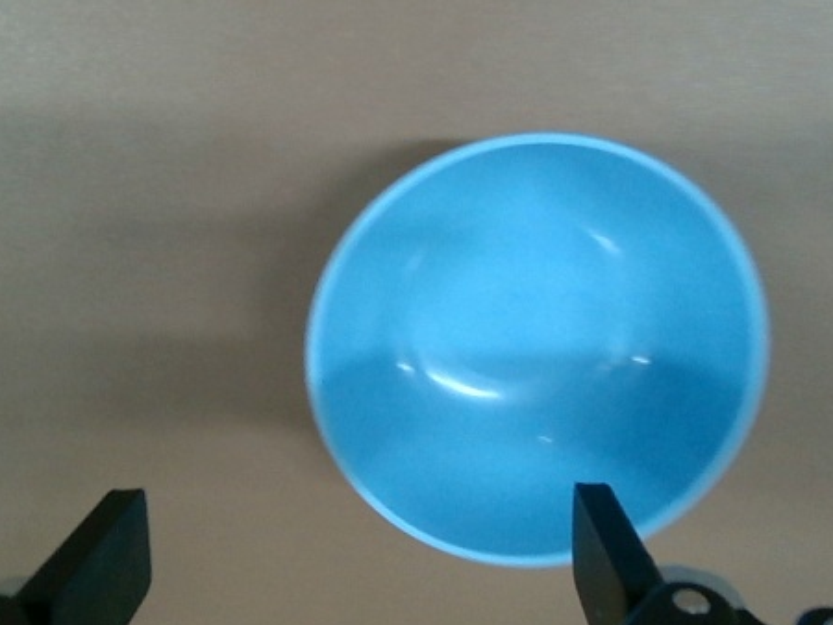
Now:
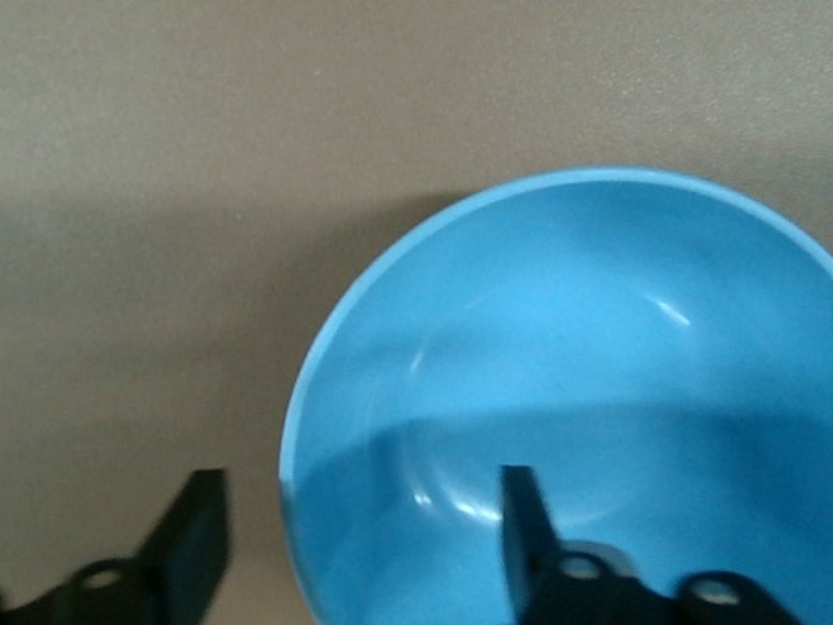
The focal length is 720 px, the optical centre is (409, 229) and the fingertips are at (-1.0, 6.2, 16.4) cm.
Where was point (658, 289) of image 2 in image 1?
[599, 230]
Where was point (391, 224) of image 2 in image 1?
[397, 161]
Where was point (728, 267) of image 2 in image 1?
[651, 219]
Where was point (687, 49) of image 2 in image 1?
[643, 40]
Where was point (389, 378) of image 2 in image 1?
[389, 279]
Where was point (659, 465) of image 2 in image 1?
[587, 362]
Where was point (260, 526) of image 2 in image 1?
[279, 385]
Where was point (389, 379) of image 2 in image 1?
[389, 280]
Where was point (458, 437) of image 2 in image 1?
[437, 329]
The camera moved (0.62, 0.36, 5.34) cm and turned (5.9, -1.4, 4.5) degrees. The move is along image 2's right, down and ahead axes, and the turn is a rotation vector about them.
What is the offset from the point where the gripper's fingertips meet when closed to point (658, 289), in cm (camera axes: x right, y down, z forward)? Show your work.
Same point in image 1: (599, 230)
Lens distortion: small
Corrected for the turn = (599, 230) rotated by (-5.9, 1.4, -4.5) degrees = (621, 289)
Disparity in x = 621 - 658 = -37 px
Pixels from centre = 621 - 409 = 212 px
Depth = (focal length · move right - pixels from centre · move ahead) / disparity = (720 · 0.62 - 212 · 5.34) / (-37) = (446.4 - 1132.08) / (-37) = -685.68 / (-37) = 18.5 cm
Right of the camera = (x - centre x) · depth / focal length = (658 - 409) · 18.5 / 720 = 6.4 cm
Down from the camera = (y - centre y) · depth / focal length = (289 - 229) · 18.5 / 720 = 1.5 cm
From the fingertips = (right, down, depth) - fingertips = (6.4, 1.5, 18.5) - (-1.0, 6.2, 16.4) = (7.4, -4.7, 2.1) cm
Would the fingertips close on that exact spot? no
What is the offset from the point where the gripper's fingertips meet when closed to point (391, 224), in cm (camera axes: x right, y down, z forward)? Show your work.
Same point in image 1: (397, 161)
Lens distortion: small
Corrected for the turn = (397, 161) rotated by (-5.9, 1.4, -4.5) degrees = (412, 236)
Disparity in x = 412 - 391 = 21 px
Pixels from centre = 412 - 409 = 3 px
Depth = (focal length · move right - pixels from centre · move ahead) / disparity = (720 · 0.62 - 3 · 5.34) / 21 = (446.4 - 16.02) / 21 = 430.38 / 21 = 20.5 cm
Right of the camera = (x - centre x) · depth / focal length = (391 - 409) · 20.5 / 720 = -0.5 cm
Down from the camera = (y - centre y) · depth / focal length = (224 - 229) · 20.5 / 720 = -0.1 cm
From the fingertips = (right, down, depth) - fingertips = (-0.5, -0.1, 20.5) - (-1.0, 6.2, 16.4) = (0.5, -6.3, 4.1) cm
Would the fingertips close on that exact spot? no
